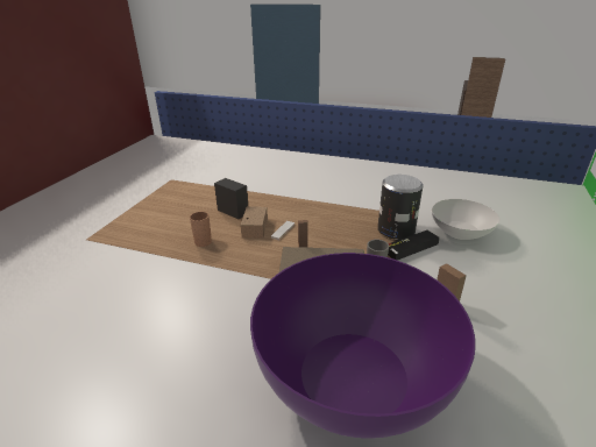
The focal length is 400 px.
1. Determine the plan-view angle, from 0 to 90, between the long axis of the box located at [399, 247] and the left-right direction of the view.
29 deg
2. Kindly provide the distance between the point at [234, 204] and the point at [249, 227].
86 mm
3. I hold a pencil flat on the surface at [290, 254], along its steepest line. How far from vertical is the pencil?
90 deg
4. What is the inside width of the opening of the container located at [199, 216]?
32 mm
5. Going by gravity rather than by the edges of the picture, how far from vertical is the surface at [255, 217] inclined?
90 deg
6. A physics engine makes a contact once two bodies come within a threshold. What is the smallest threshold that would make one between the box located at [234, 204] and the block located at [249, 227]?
14 mm
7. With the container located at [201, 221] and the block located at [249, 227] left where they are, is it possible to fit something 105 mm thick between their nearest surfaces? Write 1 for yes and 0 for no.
0
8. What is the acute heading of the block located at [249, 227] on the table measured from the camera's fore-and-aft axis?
4 deg
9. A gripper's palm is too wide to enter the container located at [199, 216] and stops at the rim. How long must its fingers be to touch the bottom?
53 mm
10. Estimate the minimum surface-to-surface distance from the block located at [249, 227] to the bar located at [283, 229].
15 mm
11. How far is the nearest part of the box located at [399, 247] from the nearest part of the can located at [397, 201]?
8 mm
